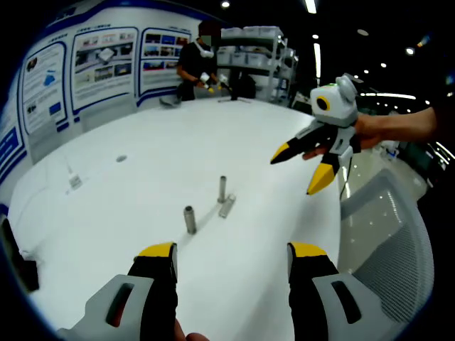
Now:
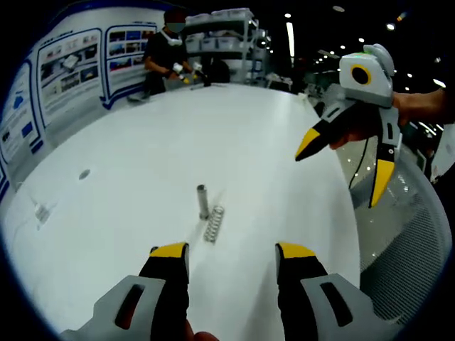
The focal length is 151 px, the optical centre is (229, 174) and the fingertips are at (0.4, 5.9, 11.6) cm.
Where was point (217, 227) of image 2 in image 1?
[229, 209]
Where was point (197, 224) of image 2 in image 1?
[214, 206]
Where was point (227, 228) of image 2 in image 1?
[236, 211]
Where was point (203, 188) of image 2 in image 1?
[225, 178]
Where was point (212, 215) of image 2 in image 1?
[226, 201]
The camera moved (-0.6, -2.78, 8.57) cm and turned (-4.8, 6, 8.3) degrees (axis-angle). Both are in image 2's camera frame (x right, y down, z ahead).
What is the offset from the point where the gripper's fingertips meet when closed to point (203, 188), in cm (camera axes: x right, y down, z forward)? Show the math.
Match in image 1: (225, 178)
Lens distortion: small
Corrected for the turn = (225, 178) rotated by (4.8, -6, -8.3) degrees = (209, 167)
Disparity in y = 167 − 188 = -21 px
Pixels from centre = 167 − 174 = -7 px
Depth = (focal length × move down − pixels from centre × move ahead) ÷ disparity = (151 × (-2.78) − (-7) × 8.57) ÷ (-21) = (-419.78 − (-59.99)) ÷ (-21) = -359.79 ÷ (-21) = 17.1 cm
Right of the camera = (x − centre x) × depth ÷ focal length = (203 − 229) × 17.1 ÷ 151 = -2.9 cm
Down from the camera = (y − centre y) × depth ÷ focal length = (188 − 174) × 17.1 ÷ 151 = 1.6 cm
From the fingertips = (right, down, depth) − fingertips = (-2.9, 1.6, 17.1) − (0.4, 5.9, 11.6) = (-3.3, -4.3, 5.5) cm
If I closed now, would that point be between the fingertips? no
